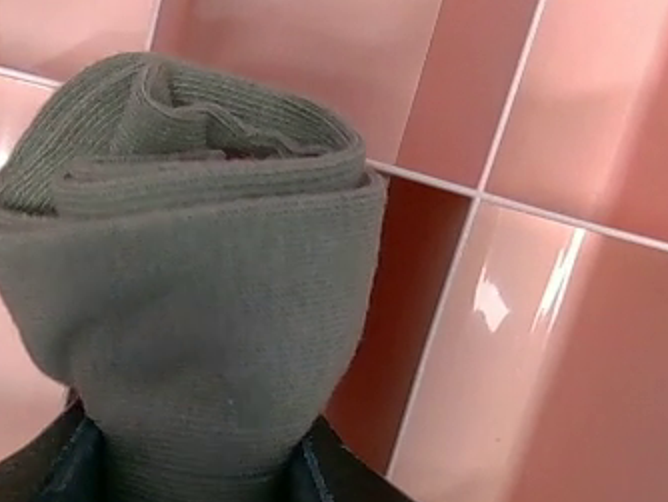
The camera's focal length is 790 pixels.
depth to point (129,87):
12 cm
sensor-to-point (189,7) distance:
18 cm
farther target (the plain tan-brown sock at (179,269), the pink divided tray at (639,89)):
The pink divided tray
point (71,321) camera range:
11 cm
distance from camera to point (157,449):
11 cm
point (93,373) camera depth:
11 cm
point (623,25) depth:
20 cm
